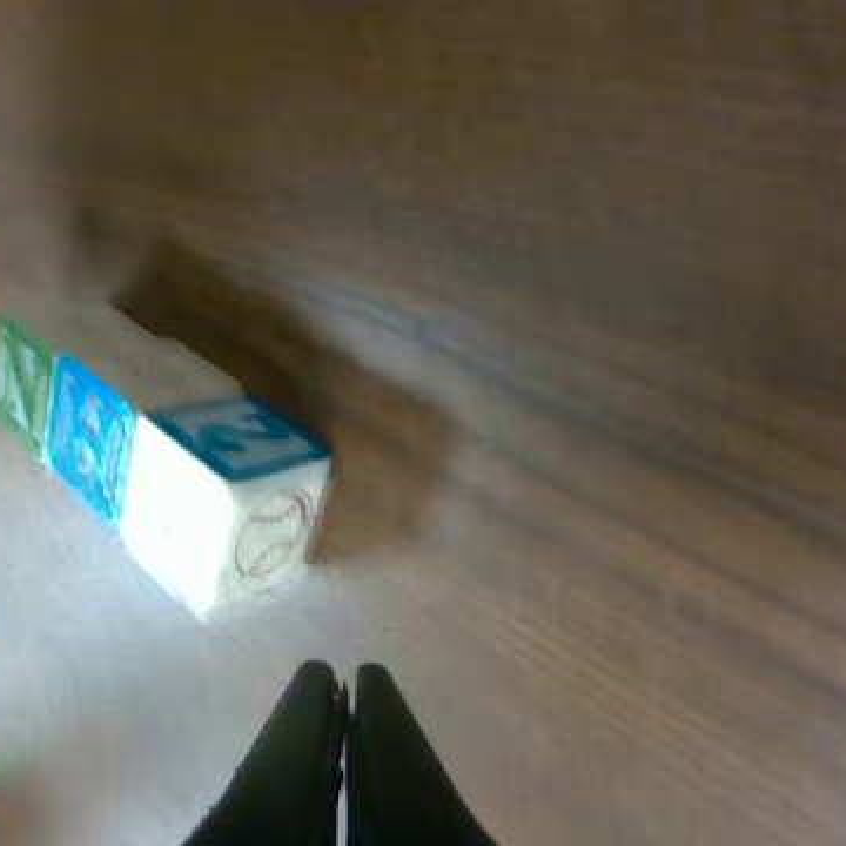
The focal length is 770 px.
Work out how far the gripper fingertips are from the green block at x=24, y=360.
4.9 inches
